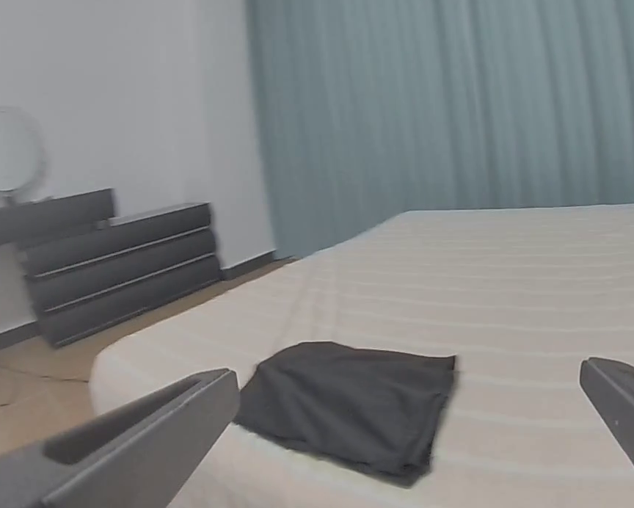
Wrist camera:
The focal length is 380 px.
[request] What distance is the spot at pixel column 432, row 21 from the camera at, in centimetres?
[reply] 169.9 cm from the camera.
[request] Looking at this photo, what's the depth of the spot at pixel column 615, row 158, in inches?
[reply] Around 53.7 in.
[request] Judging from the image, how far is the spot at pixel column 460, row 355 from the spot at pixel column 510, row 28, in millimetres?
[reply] 1663 mm or so.
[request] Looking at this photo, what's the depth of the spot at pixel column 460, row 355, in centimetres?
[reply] 59.0 cm from the camera.
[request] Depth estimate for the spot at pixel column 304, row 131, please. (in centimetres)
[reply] The spot at pixel column 304, row 131 sits about 249.2 cm away.
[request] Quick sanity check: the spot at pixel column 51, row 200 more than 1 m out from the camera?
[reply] Yes
